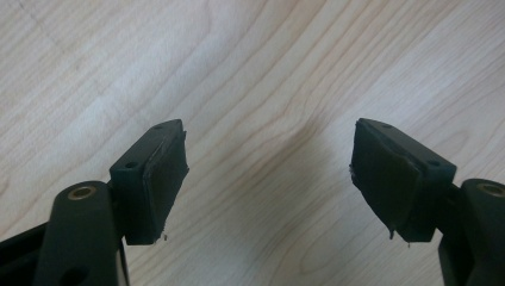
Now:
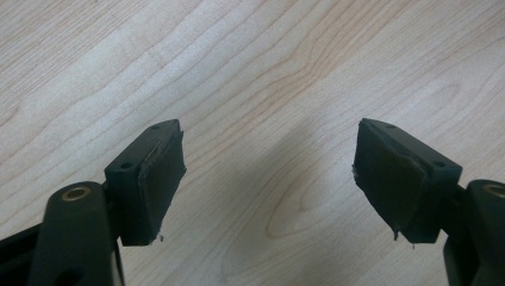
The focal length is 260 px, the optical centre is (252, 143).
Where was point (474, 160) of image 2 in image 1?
hidden
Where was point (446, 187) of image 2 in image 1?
on the gripper
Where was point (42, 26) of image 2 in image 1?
[25, 98]
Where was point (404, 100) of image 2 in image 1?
hidden
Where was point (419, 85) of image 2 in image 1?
[424, 134]
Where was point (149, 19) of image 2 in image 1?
[132, 83]
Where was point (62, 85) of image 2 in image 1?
[50, 157]
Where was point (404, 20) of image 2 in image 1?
[405, 65]
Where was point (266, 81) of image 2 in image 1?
[258, 141]
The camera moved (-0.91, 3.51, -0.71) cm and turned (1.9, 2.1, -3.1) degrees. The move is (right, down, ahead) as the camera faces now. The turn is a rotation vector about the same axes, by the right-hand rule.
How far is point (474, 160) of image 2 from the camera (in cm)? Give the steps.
In image 1: hidden, so can't triangulate
Depth ≈ 13.6 cm
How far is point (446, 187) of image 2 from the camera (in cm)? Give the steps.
In image 1: it moves with the camera, so can't triangulate
Depth ≈ 6.9 cm
